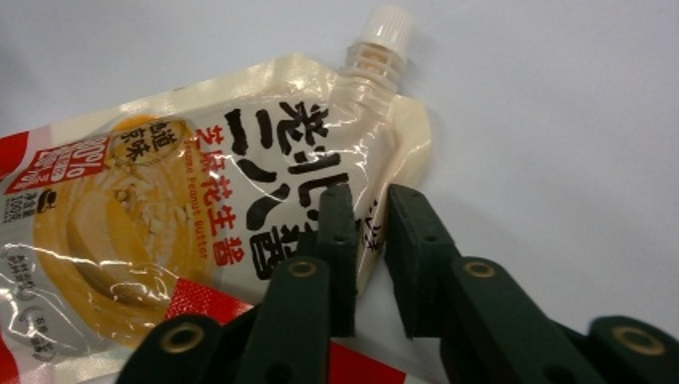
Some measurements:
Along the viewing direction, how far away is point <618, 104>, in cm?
12.0 cm
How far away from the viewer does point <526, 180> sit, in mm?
114 mm
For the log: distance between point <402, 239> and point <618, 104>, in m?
0.102 m
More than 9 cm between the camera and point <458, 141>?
yes
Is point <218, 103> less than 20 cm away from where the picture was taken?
yes
